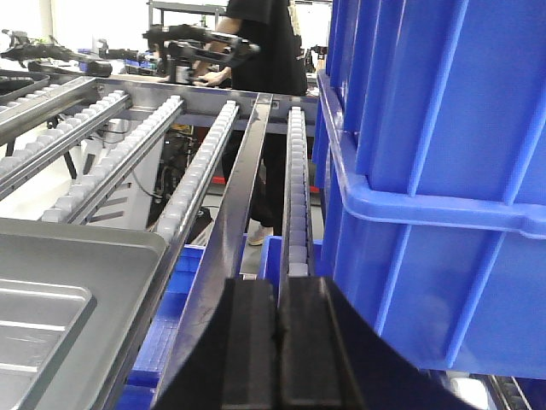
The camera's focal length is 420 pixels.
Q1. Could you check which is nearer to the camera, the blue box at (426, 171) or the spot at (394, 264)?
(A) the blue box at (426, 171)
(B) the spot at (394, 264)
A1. A

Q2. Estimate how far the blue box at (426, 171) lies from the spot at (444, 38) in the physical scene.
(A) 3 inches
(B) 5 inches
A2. A

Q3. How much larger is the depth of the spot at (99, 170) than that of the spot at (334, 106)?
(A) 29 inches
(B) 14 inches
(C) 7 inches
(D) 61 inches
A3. C

